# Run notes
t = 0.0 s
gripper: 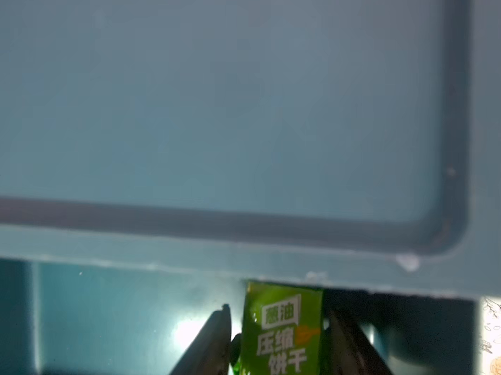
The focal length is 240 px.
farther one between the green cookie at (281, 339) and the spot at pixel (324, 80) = green cookie at (281, 339)
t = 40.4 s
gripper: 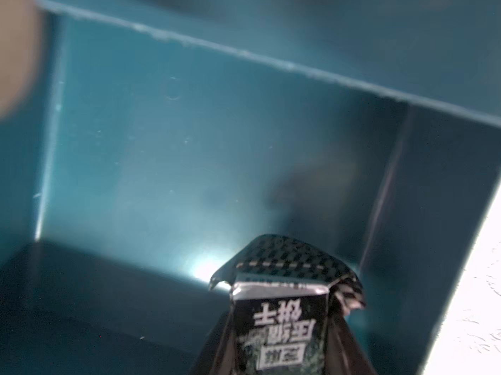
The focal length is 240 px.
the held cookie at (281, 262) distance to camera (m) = 0.084
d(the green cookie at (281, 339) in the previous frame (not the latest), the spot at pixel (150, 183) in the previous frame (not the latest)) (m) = 0.067
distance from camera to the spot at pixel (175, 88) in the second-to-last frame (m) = 0.056
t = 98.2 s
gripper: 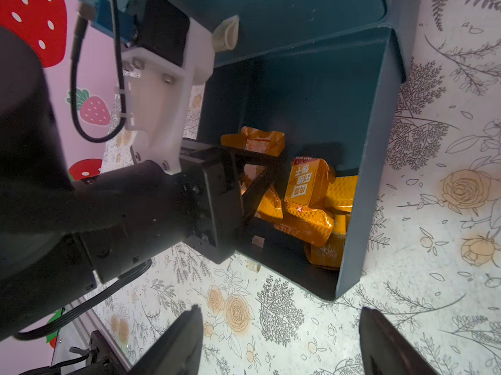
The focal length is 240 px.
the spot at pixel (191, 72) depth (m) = 0.152
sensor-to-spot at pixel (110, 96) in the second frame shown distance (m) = 0.149
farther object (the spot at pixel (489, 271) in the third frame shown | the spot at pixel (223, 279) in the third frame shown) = spot at pixel (223, 279) in the third frame shown
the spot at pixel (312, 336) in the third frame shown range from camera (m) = 0.218
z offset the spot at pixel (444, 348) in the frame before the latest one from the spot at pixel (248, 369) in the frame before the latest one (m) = 0.118
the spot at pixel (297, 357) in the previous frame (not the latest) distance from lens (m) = 0.078
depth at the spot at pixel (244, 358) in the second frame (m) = 0.079
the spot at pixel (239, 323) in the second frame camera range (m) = 0.077
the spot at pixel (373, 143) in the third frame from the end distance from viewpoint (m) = 0.045
